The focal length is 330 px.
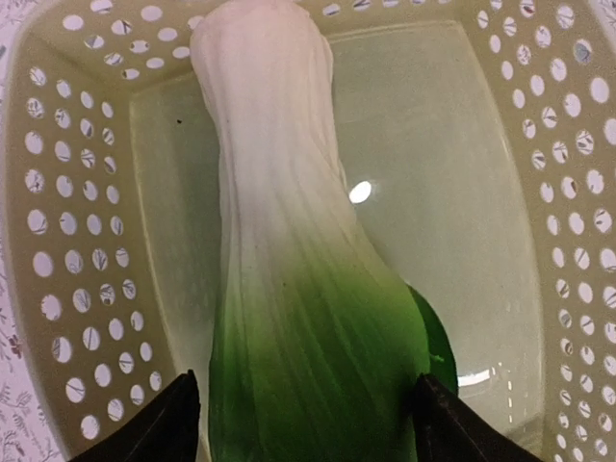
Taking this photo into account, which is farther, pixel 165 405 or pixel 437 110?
pixel 437 110

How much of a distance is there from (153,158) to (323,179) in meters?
0.10

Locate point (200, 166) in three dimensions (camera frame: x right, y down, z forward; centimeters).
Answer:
(-5.1, -2.9, 15.2)

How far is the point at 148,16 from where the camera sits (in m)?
0.10

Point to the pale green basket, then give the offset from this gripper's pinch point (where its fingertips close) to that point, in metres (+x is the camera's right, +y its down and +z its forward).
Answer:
(58, 241), offset (-0.090, -0.047, 0.003)

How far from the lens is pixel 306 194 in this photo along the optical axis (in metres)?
0.10

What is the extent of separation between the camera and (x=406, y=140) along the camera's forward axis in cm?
14.3

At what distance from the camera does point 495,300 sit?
0.14 m

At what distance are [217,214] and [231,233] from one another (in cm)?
5.8

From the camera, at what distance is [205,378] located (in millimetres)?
149

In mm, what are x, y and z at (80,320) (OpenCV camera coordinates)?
(-82, 34, 98)

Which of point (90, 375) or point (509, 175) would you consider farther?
point (509, 175)

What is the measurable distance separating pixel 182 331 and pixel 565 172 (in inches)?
7.41

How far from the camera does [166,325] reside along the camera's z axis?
0.15m

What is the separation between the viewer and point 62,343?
0.283 ft

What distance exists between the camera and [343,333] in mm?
88

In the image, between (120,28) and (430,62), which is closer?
(120,28)

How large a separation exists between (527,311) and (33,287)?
0.21 metres
